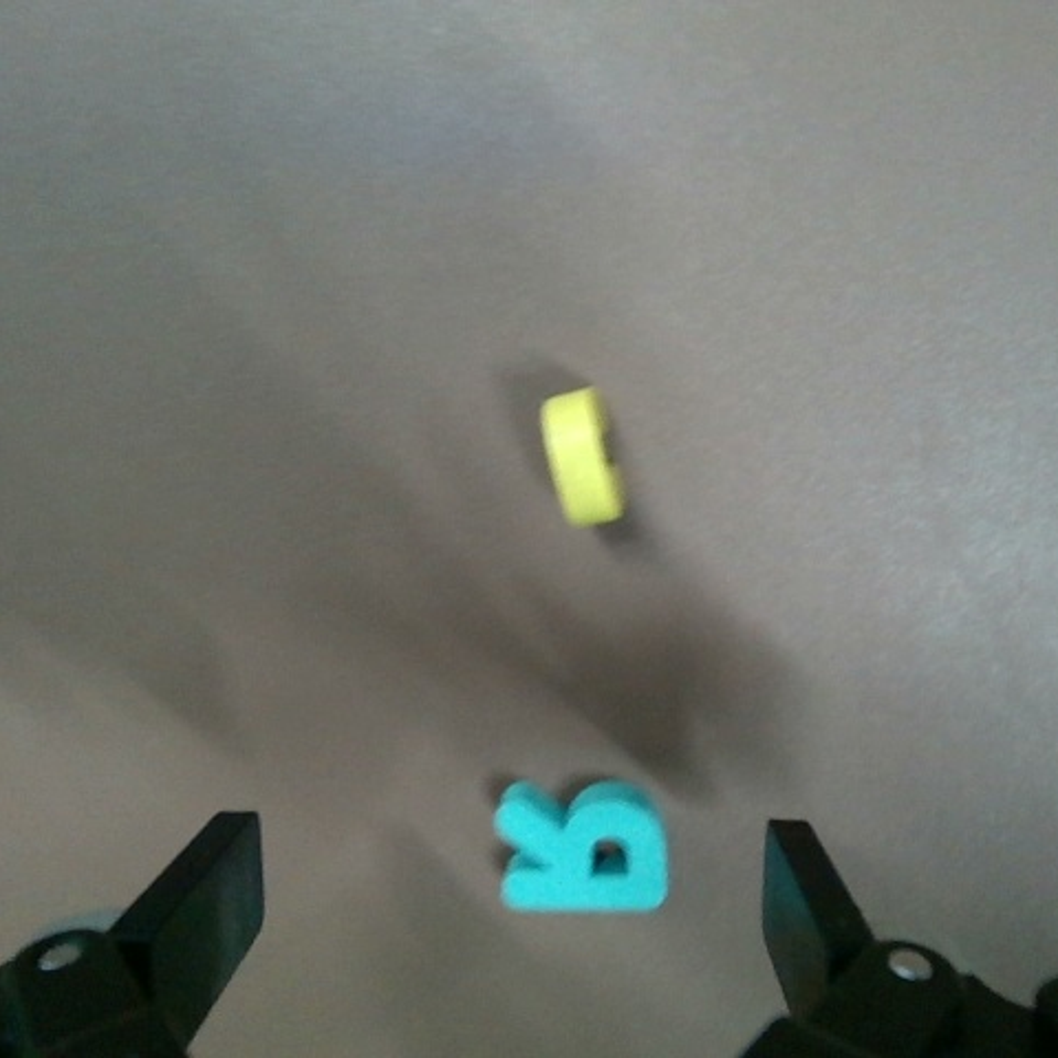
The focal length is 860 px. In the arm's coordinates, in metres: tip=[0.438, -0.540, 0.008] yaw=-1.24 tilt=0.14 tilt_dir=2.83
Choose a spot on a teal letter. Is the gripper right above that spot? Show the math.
Teal letter: pixel (583, 849)
Spot straight below the gripper: (522, 832)
Offset right in the image ≈ 0.012 m
Offset up in the image ≈ -0.004 m
Image right, in the arm's axes = (cos(yaw), sin(yaw)) = (cos(-1.24), sin(-1.24)) = (0.325, -0.946)
Image up, in the arm's axes = (-sin(yaw), cos(yaw)) = (0.946, 0.325)
Move = offset right × image right + offset up × image up = 0.012 × (0.325, -0.946) + (-0.004) × (0.946, 0.325) = (0.000, -0.013) m
Target = tip + move = (0.438, -0.540) + (0.000, -0.013) = (0.438, -0.553) m
Distance to move = √(0.000² + (-0.013)²) = 0.013 m
Lined up (within 0.02 m)? 0.013 < 0.02, so yes
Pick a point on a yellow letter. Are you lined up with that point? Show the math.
Yellow letter: pixel (583, 457)
Spot straight below the gripper: (522, 832)
Offset right in the image ≈ 0.015 m
Offset up in the image ≈ 0.078 m
Image right, in the arm's axes = (cos(yaw), sin(yaw)) = (cos(-1.24), sin(-1.24)) = (0.325, -0.946)
Image up, in the arm's axes = (-sin(yaw), cos(yaw)) = (0.946, 0.325)
Move = offset right × image right + offset up × image up = 0.015 × (0.325, -0.946) + 0.078 × (0.946, 0.325) = (0.079, 0.011) m
Target = tip + move = (0.438, -0.540) + (0.079, 0.011) = (0.517, -0.529) m
Distance to move = √(0.079² + 0.011²) = 0.080 m
Lined up (within 0.02 m)? 0.080 ≥ 0.02, so no
